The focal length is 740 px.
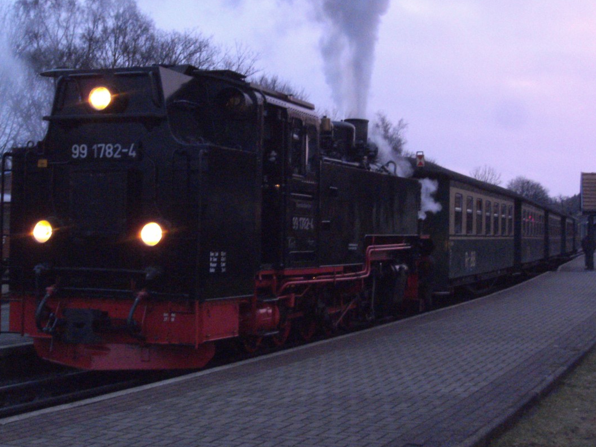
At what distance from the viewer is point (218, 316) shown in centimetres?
776

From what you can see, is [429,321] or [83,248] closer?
[83,248]

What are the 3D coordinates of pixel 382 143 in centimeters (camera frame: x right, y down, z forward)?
(161, -152, 1417)

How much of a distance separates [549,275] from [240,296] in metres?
22.5

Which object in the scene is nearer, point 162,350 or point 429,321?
point 162,350

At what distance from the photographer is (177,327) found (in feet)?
24.5

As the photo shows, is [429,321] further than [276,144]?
Yes

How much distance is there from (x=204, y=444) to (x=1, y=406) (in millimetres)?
3418

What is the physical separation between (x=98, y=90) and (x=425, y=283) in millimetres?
9073

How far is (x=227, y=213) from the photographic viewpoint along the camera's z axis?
25.9 ft

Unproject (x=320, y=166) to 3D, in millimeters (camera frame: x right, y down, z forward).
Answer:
(292, -749, 9802)

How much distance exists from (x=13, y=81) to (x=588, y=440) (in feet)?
54.6

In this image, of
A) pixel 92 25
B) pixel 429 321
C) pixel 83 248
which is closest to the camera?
pixel 83 248

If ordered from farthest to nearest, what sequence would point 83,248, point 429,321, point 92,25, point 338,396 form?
point 92,25
point 429,321
point 83,248
point 338,396

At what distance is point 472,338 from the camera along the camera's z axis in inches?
424

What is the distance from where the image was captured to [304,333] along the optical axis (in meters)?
10.7

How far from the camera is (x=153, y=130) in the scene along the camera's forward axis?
306 inches

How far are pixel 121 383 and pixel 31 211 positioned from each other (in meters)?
2.20

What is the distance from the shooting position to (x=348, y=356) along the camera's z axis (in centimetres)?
898

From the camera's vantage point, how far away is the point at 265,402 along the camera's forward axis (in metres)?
6.48

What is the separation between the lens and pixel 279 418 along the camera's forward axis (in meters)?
5.92

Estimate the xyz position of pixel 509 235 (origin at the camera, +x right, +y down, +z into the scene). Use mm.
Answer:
(6788, 399, 23888)

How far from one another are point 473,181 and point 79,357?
43.5ft
